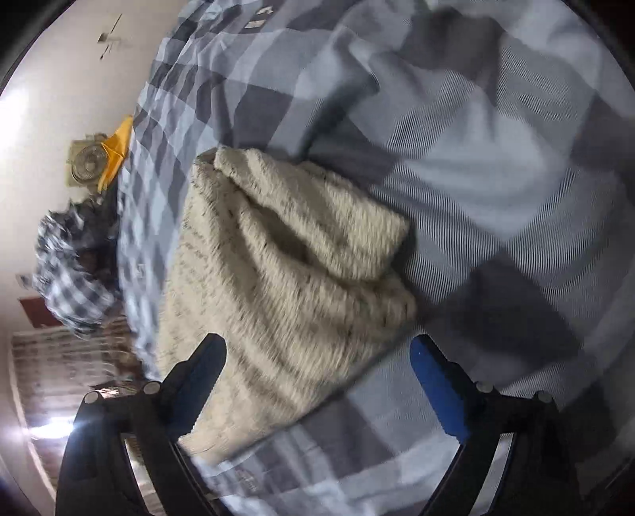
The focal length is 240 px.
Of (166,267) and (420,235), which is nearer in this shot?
(420,235)

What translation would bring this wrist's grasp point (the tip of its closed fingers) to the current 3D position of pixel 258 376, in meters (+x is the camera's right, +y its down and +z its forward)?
(-0.038, 0.028, 0.004)

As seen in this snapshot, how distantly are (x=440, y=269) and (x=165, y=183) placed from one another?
15.93 inches

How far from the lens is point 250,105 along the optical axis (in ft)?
0.621

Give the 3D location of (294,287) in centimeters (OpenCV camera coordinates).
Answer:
(-1.2, 0.9, 12.0)

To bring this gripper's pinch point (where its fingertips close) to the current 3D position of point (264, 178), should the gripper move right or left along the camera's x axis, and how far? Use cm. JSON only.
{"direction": "left", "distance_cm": 3.3}

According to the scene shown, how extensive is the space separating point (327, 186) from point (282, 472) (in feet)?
0.932

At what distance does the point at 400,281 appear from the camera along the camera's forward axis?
128mm

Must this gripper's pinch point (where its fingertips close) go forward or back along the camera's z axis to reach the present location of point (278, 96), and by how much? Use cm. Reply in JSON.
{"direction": "forward", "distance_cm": 4.0}

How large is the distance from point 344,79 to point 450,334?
181 mm

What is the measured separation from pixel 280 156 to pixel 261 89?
0.286 feet

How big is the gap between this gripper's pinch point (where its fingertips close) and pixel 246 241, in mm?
68

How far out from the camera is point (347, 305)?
114 mm

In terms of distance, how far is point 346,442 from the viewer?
0.495 feet

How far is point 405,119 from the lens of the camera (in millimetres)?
119

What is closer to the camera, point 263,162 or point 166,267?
point 263,162

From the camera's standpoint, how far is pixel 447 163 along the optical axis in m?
0.109

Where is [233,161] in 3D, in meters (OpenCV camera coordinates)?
(-0.057, -0.071, 0.142)

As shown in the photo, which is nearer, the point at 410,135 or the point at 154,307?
the point at 410,135

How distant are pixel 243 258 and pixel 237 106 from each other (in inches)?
7.16

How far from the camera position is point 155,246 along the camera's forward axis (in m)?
0.361

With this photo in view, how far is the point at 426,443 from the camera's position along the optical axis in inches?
4.62

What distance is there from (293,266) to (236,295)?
3.7 centimetres

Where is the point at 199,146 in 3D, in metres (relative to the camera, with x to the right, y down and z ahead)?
(-0.149, -0.152, 0.246)

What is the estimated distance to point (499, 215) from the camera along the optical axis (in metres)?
0.094
